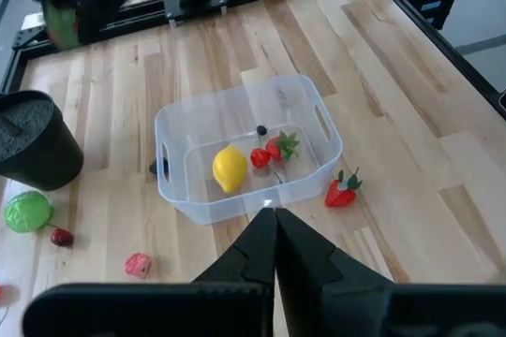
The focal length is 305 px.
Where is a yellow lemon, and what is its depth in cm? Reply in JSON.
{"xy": [228, 169], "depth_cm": 35.8}
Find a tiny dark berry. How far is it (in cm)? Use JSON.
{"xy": [261, 132], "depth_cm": 41.4}
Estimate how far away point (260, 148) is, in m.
0.41
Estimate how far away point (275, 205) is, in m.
0.36
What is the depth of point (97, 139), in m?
0.45
